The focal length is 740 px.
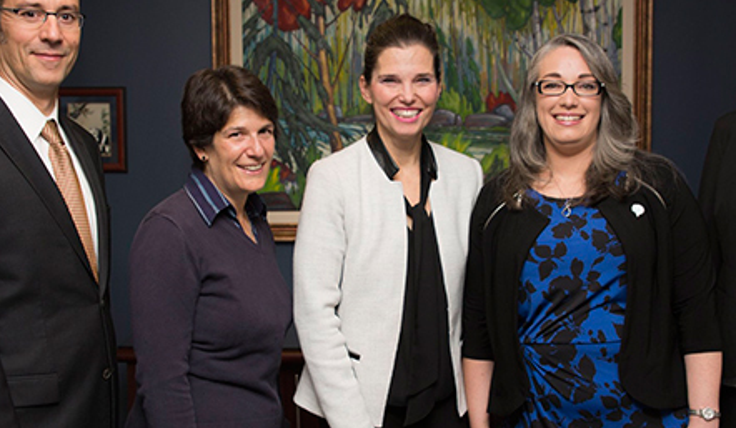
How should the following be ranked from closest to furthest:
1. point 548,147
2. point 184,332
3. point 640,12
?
1. point 184,332
2. point 548,147
3. point 640,12

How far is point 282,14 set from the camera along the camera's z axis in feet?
11.6

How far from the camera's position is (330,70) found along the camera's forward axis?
3.56 meters

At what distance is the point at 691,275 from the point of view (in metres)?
1.68

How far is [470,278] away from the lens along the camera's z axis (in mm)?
1835

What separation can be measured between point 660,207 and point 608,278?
211 millimetres

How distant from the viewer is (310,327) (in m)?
1.74

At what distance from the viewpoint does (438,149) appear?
1.98 metres

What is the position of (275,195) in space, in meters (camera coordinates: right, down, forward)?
(-0.45, -0.09, 3.61)

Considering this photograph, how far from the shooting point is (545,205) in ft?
5.68

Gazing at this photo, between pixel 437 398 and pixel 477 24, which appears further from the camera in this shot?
pixel 477 24

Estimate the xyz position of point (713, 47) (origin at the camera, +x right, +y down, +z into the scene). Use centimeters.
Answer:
(168, -81, 351)

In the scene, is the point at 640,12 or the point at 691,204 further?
the point at 640,12

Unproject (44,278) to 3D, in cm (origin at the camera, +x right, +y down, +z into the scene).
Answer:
(-65, 13, 152)

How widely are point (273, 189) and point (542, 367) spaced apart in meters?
2.16

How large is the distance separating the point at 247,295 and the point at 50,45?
0.67 meters

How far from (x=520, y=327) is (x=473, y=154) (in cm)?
191

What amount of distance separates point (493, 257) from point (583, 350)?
0.99 ft

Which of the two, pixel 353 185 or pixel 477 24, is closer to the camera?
pixel 353 185

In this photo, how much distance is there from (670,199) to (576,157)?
0.24 m

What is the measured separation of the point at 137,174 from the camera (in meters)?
3.63

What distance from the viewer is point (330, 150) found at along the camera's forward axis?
11.7ft

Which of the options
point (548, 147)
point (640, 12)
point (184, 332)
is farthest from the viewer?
point (640, 12)
